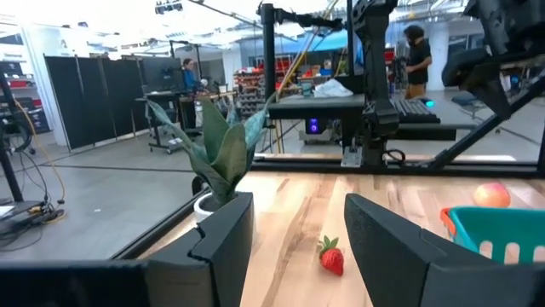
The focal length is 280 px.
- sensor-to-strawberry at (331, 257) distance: 38.8 cm
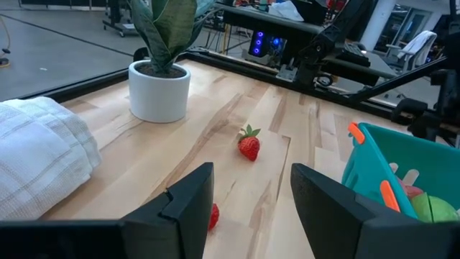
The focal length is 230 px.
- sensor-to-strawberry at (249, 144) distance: 37.7 cm
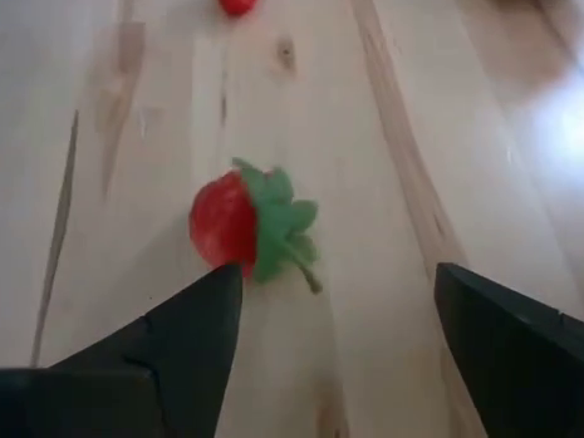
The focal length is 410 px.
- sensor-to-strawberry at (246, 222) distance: 13.0 cm
